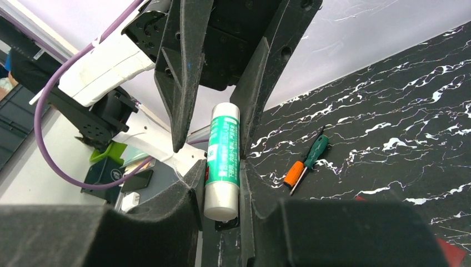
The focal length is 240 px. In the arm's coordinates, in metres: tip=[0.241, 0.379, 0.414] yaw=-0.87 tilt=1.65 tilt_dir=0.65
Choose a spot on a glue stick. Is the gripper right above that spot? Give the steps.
Glue stick: pixel (221, 179)
Spot straight below the gripper: (223, 164)
Offset right in the image ≈ 0.007 m
Offset up in the image ≈ -0.021 m
Image right, in the arm's axes = (cos(yaw), sin(yaw)) = (cos(-0.87), sin(-0.87)) = (0.645, -0.764)
Image up, in the arm's axes = (-sin(yaw), cos(yaw)) = (0.764, 0.645)
Move = offset right × image right + offset up × image up = 0.007 × (0.645, -0.764) + (-0.021) × (0.764, 0.645) = (-0.012, -0.019) m
New position = tip + move = (0.241, 0.379) + (-0.012, -0.019) = (0.229, 0.360) m
Distance to move = √((-0.012)² + (-0.019)²) = 0.022 m
Lined up (within 0.02 m)? 0.022 ≥ 0.02, so no
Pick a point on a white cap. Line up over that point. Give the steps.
White cap: pixel (221, 194)
Spot straight below the gripper: (223, 164)
Offset right in the image ≈ 0.007 m
Offset up in the image ≈ -0.029 m
Image right, in the arm's axes = (cos(yaw), sin(yaw)) = (cos(-0.87), sin(-0.87)) = (0.645, -0.764)
Image up, in the arm's axes = (-sin(yaw), cos(yaw)) = (0.764, 0.645)
Move = offset right × image right + offset up × image up = 0.007 × (0.645, -0.764) + (-0.029) × (0.764, 0.645) = (-0.018, -0.024) m
New position = tip + move = (0.241, 0.379) + (-0.018, -0.024) = (0.223, 0.355) m
Distance to move = √((-0.018)² + (-0.024)²) = 0.030 m
Already lined up (within 0.02 m)? 0.030 ≥ 0.02, so no
